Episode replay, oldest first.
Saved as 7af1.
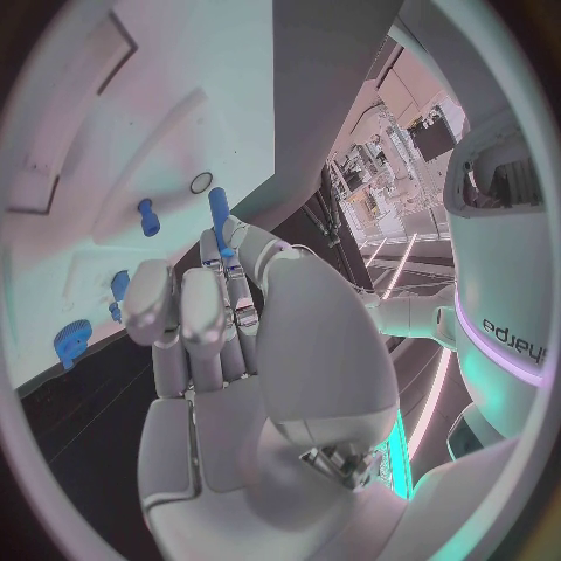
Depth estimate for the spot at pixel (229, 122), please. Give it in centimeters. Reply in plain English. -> The depth is 8.9 cm.
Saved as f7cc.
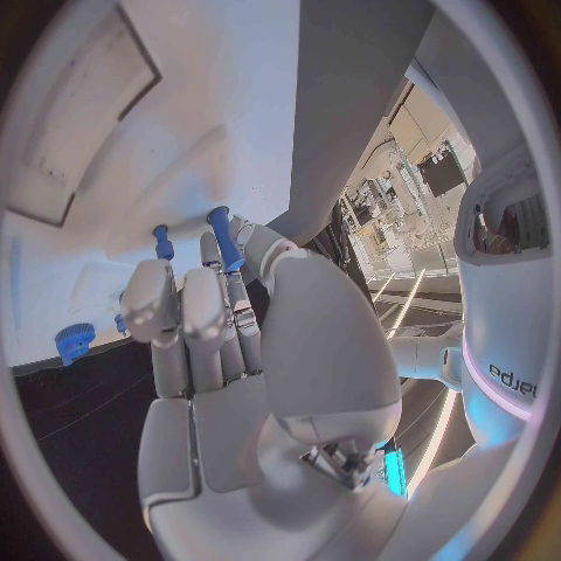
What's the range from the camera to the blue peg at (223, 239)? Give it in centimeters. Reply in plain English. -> Its depth is about 12.3 cm.
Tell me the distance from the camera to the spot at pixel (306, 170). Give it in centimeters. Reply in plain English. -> Looks like 15.9 cm.
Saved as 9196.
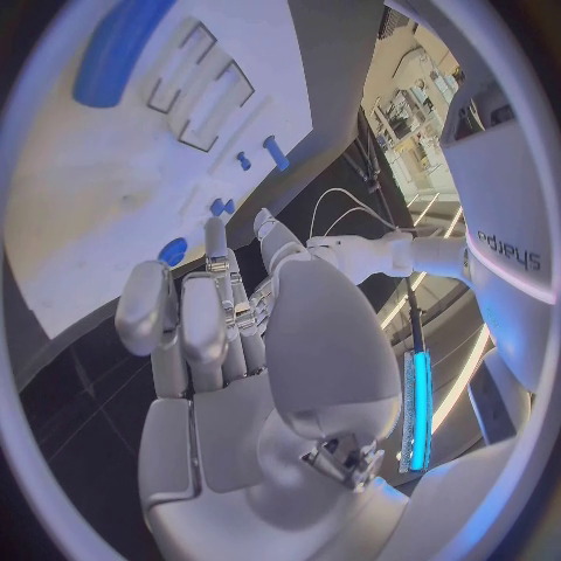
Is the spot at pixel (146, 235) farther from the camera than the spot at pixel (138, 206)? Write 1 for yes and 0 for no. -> 1
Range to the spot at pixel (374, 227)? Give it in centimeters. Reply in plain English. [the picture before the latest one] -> Close to 271.2 cm.
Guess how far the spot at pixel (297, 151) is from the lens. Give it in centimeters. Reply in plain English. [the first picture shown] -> Around 19.5 cm.
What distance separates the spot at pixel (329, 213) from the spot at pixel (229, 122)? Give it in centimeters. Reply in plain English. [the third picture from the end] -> Somewhere around 62.2 cm.
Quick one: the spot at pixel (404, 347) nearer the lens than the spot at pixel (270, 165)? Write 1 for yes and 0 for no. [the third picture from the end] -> 0
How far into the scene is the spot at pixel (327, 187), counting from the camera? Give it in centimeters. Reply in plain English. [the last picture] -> 63.7 cm from the camera.
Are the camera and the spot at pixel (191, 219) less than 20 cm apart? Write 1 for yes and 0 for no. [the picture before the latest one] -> 1
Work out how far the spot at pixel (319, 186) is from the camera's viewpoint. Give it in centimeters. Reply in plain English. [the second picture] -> Its depth is about 21.7 cm.
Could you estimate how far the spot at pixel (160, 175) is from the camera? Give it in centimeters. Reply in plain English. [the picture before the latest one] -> 6.6 cm from the camera.
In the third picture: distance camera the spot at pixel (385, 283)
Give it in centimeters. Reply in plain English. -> Looks like 94.6 cm.
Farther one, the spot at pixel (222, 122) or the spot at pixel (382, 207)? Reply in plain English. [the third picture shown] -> It would be the spot at pixel (382, 207).
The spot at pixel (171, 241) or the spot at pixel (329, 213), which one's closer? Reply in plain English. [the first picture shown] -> Looks like the spot at pixel (171, 241).
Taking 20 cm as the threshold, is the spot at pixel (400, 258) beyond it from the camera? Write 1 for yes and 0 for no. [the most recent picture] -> 1
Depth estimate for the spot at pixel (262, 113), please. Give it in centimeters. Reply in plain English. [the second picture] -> 7.5 cm from the camera.
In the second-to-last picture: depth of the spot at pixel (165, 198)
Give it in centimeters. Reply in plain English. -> About 8.0 cm from the camera.
